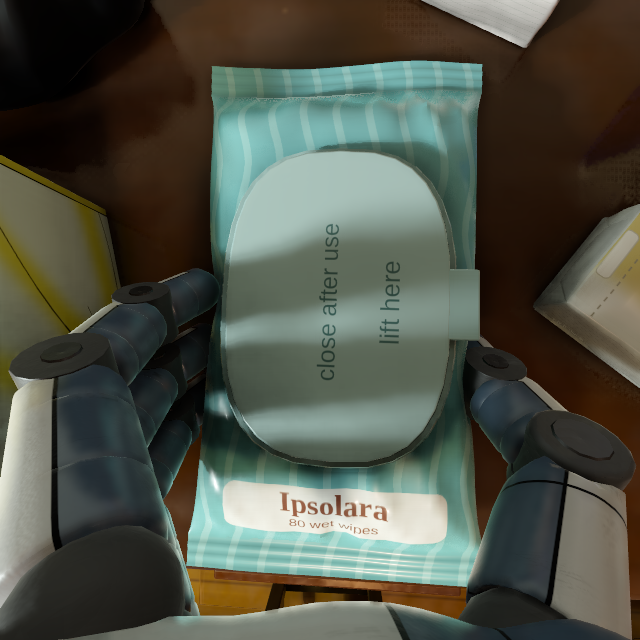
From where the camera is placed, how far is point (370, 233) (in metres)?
0.103

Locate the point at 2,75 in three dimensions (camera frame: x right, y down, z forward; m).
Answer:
(-0.135, -0.104, 0.139)

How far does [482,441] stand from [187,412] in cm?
12.6

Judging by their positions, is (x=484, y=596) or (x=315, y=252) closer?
(x=484, y=596)

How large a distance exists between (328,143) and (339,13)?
3.92 inches

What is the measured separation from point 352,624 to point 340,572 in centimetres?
11.5

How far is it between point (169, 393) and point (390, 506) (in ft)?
0.261

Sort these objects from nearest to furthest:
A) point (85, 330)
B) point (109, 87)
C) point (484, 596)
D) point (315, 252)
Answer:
point (484, 596) → point (85, 330) → point (315, 252) → point (109, 87)

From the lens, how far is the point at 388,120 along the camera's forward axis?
0.113 m

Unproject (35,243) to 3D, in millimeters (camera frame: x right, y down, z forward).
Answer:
(-104, -28, 119)

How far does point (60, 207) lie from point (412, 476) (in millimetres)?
170

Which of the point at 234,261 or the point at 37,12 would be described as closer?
the point at 234,261

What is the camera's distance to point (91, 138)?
166 millimetres

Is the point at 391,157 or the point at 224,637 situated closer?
the point at 224,637

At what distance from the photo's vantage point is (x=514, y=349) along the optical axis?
0.146 m

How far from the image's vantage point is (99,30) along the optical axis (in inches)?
6.03

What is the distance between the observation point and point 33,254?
11.7 centimetres

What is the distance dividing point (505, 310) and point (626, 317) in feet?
0.132

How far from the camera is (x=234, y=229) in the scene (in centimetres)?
10.9

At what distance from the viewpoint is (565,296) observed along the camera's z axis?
127mm

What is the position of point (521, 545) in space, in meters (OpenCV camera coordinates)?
(0.037, 0.041, 0.059)

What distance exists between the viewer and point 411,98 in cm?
12.1

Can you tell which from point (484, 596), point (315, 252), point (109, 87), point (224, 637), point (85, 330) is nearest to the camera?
point (224, 637)
